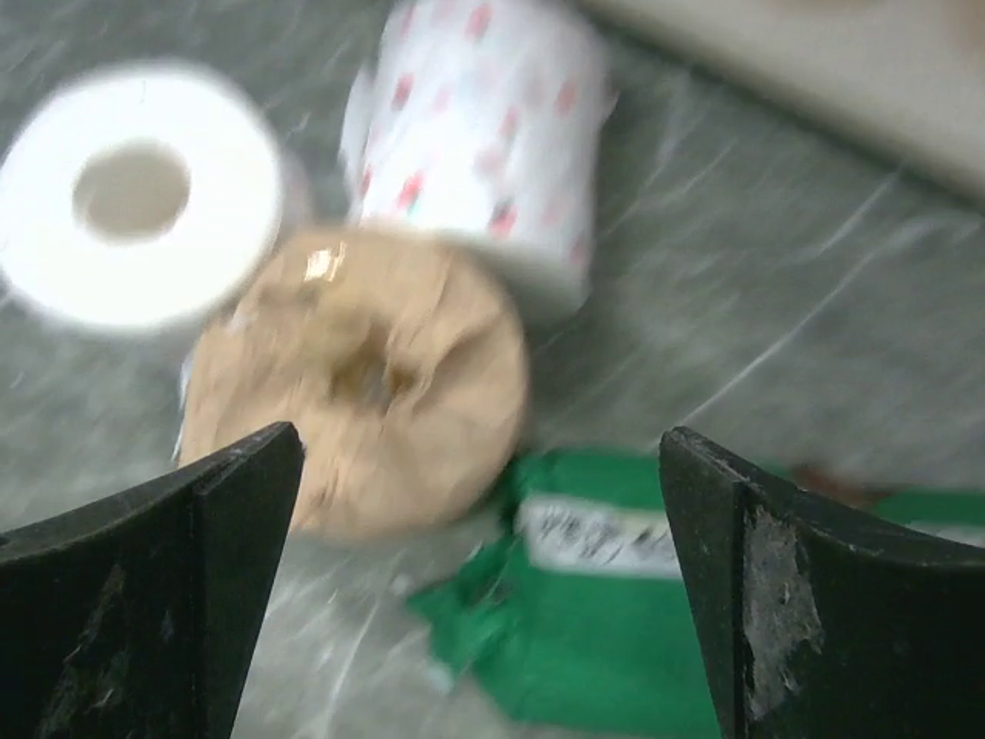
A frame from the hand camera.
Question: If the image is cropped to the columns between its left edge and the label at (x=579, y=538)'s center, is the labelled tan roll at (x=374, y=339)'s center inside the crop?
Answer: yes

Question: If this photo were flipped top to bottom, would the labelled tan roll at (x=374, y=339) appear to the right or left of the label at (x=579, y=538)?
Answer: left

